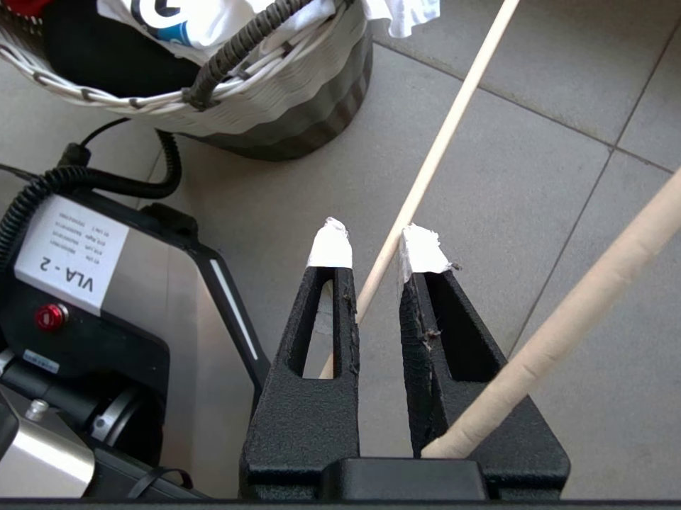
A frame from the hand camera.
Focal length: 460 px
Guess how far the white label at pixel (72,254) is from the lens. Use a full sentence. The distance between the lens and the white label at pixel (72,254) is 45.7 centimetres.
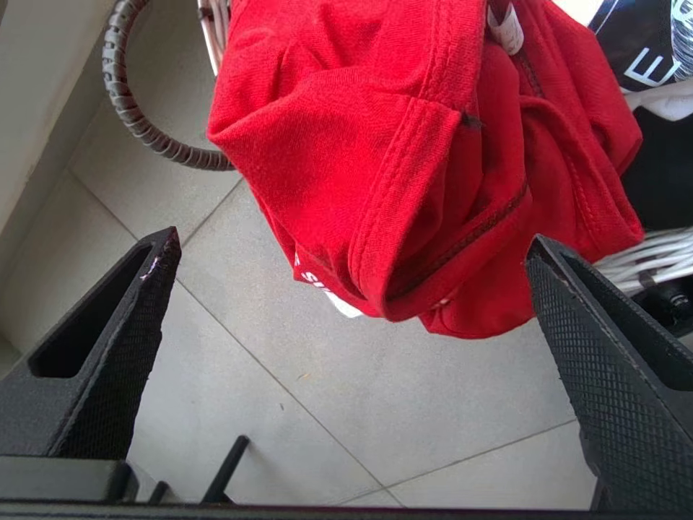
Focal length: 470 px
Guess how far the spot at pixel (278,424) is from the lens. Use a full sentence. The distance between the lens and the spot at pixel (278,424) is 92.3 centimetres.
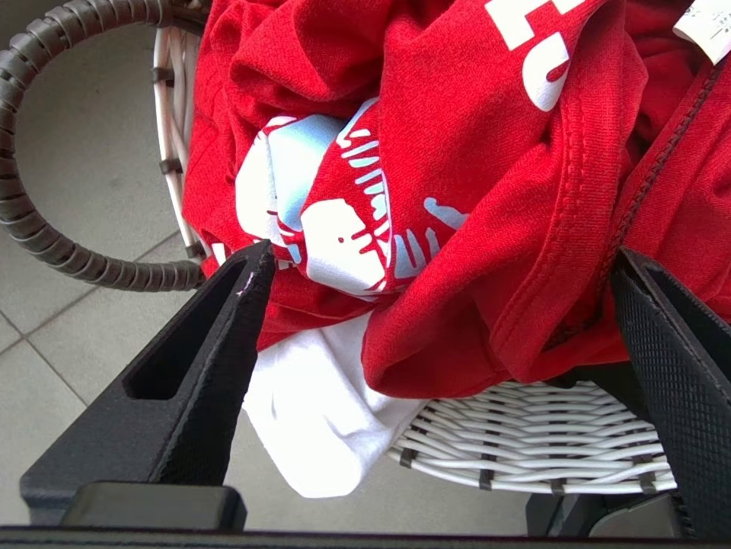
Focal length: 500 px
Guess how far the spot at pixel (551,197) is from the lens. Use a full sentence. The distance between the lens and the spot at pixel (551,197) is 10.0 centimetres.
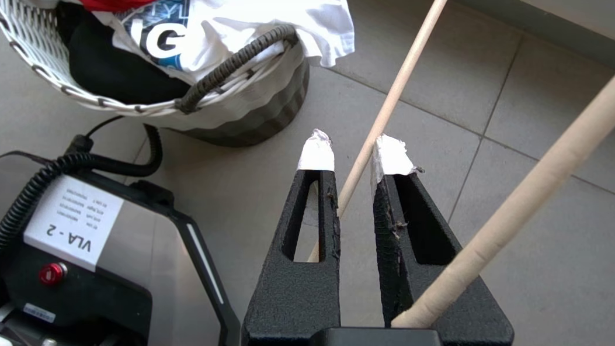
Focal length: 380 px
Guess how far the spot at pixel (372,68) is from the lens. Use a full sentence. The distance between the lens and the spot at pixel (372,68) is 74.4 centimetres.
